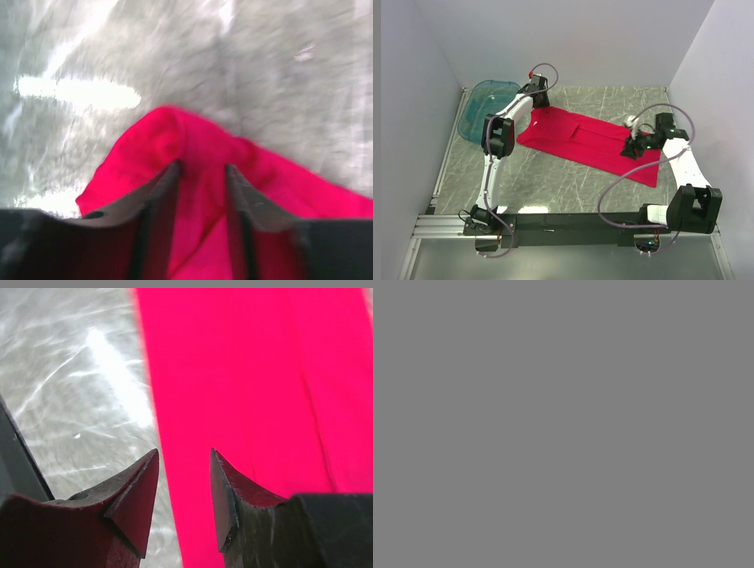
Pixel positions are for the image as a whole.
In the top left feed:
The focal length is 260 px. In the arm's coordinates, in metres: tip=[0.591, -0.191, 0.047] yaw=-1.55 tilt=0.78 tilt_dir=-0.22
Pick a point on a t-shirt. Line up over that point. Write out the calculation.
T-shirt: at (159, 135)
Where the gripper would land: (200, 165)
Offset right in the image ≈ -0.023 m
Offset up in the image ≈ 0.017 m
Image right, in the arm's axes = (cos(yaw), sin(yaw)) = (cos(-1.55), sin(-1.55)) = (0.021, -1.000)
Image up, in the arm's axes = (-sin(yaw), cos(yaw)) = (1.000, 0.021)
Move = offset right × image right + offset up × image up = -0.023 × (0.021, -1.000) + 0.017 × (1.000, 0.021) = (0.017, 0.023) m
New position = tip + move = (0.591, -0.191) + (0.017, 0.023) = (0.608, -0.168) m
Distance to move = √(0.017² + 0.023²) = 0.029 m
Lined up before moving (within 0.02 m)? 0.029 ≥ 0.02, so no
